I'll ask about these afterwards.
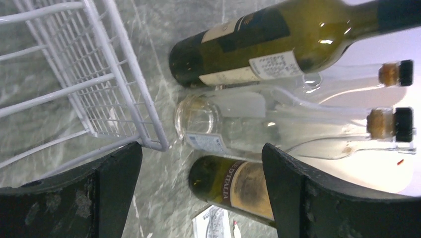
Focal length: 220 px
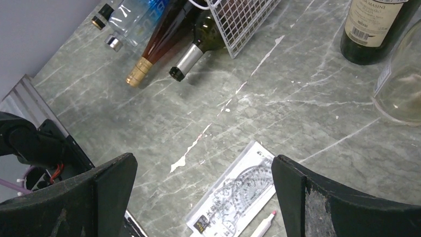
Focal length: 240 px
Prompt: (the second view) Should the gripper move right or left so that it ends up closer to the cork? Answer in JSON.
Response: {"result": "left"}

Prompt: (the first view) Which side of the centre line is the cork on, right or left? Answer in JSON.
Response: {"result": "right"}

